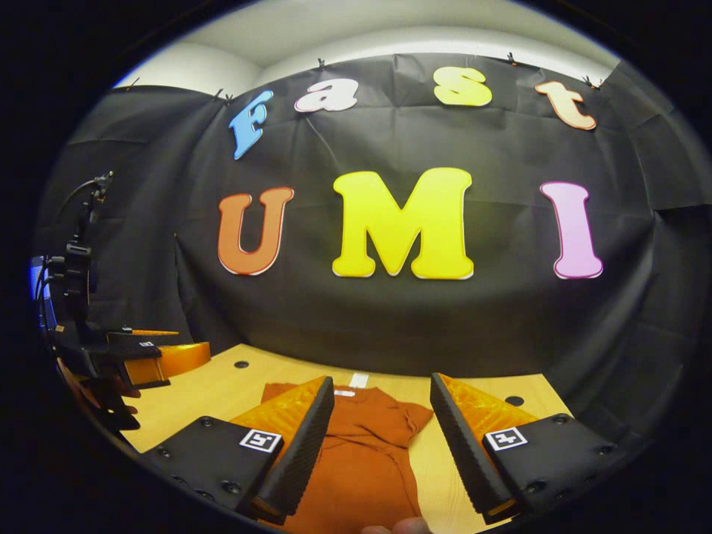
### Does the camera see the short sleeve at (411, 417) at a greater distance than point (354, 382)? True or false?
false

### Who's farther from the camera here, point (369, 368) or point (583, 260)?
Looks like point (369, 368).

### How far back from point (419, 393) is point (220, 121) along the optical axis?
Point (220, 121) is farther by 197 millimeters.

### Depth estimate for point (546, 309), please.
Roughly 473 millimeters.

